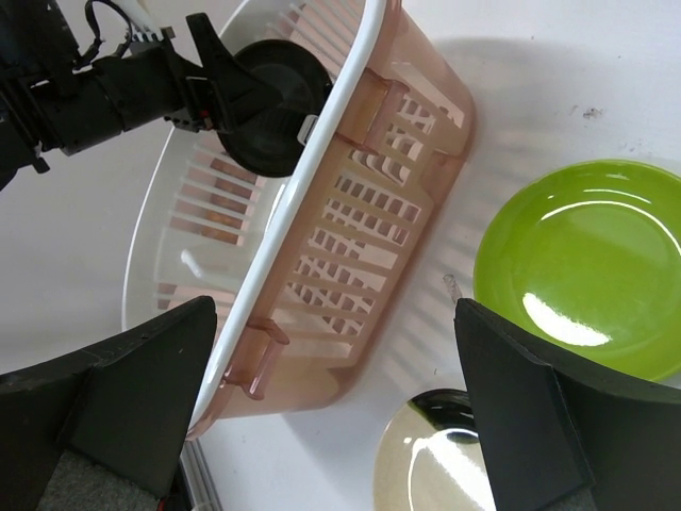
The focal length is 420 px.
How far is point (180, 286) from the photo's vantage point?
1.653 ft

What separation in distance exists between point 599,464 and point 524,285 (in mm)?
255

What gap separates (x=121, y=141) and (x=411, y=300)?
1.849ft

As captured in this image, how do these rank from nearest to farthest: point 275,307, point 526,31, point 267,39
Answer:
point 275,307 < point 526,31 < point 267,39

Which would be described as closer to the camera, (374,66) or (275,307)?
(374,66)

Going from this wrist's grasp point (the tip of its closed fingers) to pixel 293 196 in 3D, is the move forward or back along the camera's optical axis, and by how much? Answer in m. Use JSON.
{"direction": "forward", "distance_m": 0.108}

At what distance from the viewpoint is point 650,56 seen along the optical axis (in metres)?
0.284

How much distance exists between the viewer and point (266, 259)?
0.864 feet

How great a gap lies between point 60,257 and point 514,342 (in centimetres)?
79.3

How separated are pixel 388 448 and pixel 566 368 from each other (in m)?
0.291

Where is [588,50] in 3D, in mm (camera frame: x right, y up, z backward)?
(184, 155, -317)

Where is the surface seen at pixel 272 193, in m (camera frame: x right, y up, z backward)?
(-0.106, 0.082, -0.579)

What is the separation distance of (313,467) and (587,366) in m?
0.392

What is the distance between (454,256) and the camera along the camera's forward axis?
35.8cm

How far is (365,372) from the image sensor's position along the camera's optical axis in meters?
0.397

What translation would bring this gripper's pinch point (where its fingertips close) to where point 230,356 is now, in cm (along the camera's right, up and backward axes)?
(-7.2, -4.9, -12.3)

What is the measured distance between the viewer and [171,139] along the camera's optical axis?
498 mm

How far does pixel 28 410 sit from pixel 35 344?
2.773 feet

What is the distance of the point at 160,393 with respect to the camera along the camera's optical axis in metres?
0.106

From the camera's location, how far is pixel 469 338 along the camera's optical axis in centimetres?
13.0

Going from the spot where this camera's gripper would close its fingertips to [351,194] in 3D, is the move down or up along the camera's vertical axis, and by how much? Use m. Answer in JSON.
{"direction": "up", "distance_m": 0.059}

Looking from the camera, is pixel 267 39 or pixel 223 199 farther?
pixel 223 199

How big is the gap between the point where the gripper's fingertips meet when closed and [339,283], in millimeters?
174

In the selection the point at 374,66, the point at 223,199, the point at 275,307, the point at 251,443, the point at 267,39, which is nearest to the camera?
the point at 374,66

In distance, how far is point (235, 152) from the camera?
0.462 metres

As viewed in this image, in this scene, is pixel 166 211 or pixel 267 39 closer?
pixel 267 39

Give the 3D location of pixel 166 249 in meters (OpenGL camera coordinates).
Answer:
(-0.227, 0.003, -0.515)
